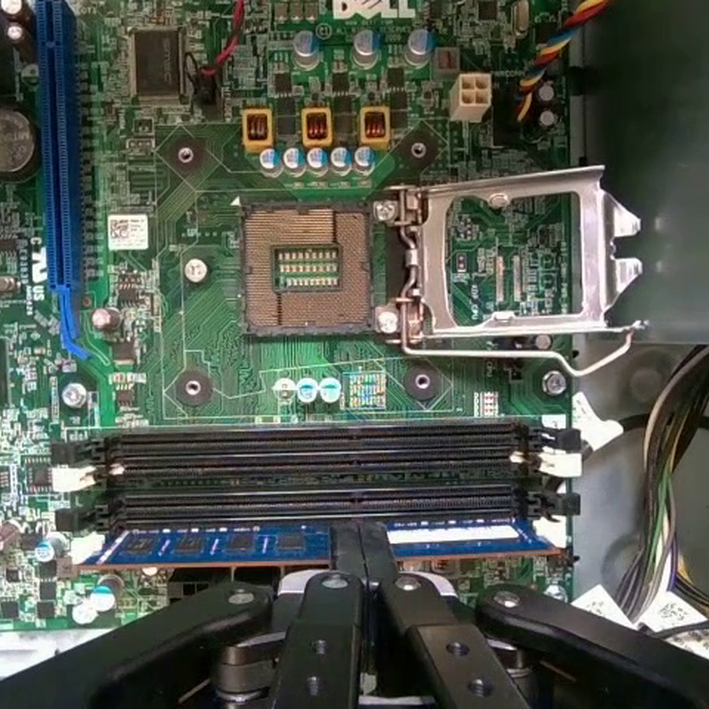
**If this photo were mirrored left to right, would the part of the green motherboard at column 203, row 328 end up on the right half?
[1] no
[2] yes**
[2]

**If only the right half of the picture were kept, would the part of the green motherboard at column 203, row 328 be cropped out?
[1] yes
[2] no**
[1]

